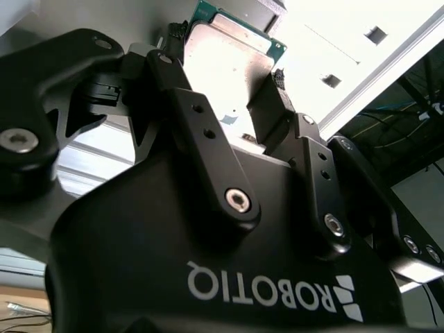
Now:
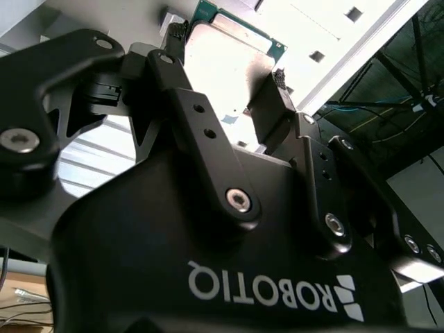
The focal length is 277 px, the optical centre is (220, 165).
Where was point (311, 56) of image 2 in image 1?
[323, 79]
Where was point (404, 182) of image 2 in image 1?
[410, 190]
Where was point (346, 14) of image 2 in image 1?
[367, 35]
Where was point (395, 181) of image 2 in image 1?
[400, 188]
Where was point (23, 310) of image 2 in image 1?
[17, 322]
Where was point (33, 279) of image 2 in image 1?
[27, 293]
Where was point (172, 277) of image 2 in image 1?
on the gripper
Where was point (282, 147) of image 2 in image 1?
on the gripper
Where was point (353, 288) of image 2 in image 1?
on the gripper
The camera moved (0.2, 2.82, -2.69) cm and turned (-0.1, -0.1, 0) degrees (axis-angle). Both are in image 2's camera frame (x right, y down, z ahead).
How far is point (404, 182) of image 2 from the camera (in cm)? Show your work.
Same point in image 1: (410, 190)
Lens distortion: small
Corrected for the turn = (410, 190) rotated by (0.1, 0.1, 0) degrees = (411, 190)
Parallax in y = 190 - 182 = 8 px, too small to triangulate
Depth: about 113.4 cm
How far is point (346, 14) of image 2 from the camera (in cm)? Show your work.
Same point in image 1: (367, 35)
Lens distortion: small
Corrected for the turn = (367, 35) rotated by (0.1, 0.1, 0) degrees = (368, 34)
Parallax in x = 368 - 346 = 22 px
Pixels from centre = 368 - 220 = 148 px
Depth = (focal length * move right - pixels from centre * move ahead) / parallax = (277 * 0.2 - 148 * (-2.69)) / 22 = (55.4 - (-398.12)) / 22 = 453.52 / 22 = 20.6 cm
